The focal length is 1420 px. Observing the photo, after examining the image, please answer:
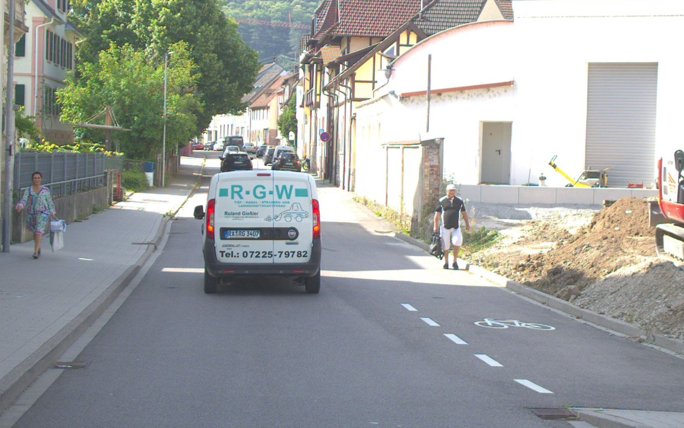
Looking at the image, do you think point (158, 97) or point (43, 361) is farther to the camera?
point (158, 97)

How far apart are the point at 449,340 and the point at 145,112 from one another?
53334 millimetres

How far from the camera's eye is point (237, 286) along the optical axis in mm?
20925

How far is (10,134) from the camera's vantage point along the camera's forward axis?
26.2 meters

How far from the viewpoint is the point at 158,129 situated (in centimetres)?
6723

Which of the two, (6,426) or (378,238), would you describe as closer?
(6,426)

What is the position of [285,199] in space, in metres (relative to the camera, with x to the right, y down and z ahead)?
(-0.82, -0.20, 20.46)

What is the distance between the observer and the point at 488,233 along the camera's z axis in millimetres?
32826

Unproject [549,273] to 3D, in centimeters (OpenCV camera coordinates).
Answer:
(374, 106, 2557)

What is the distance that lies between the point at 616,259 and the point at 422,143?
58.0 feet

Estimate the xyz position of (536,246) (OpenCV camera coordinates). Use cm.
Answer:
(420, 71, 3066)

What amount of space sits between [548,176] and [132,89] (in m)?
27.6

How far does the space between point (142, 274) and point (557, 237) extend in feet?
38.1

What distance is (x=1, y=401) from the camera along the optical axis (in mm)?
9601

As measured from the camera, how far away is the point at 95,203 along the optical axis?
39898 millimetres

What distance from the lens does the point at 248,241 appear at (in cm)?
2039

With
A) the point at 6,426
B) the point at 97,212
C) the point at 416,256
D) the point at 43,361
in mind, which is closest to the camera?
the point at 6,426

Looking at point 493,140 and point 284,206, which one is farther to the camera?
point 493,140

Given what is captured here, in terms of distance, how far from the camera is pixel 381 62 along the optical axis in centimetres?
7034

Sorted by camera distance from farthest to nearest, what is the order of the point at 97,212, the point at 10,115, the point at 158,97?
the point at 158,97 > the point at 97,212 > the point at 10,115

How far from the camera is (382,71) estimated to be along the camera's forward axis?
70.3 meters

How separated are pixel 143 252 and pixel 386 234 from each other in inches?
416

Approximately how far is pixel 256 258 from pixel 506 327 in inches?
172
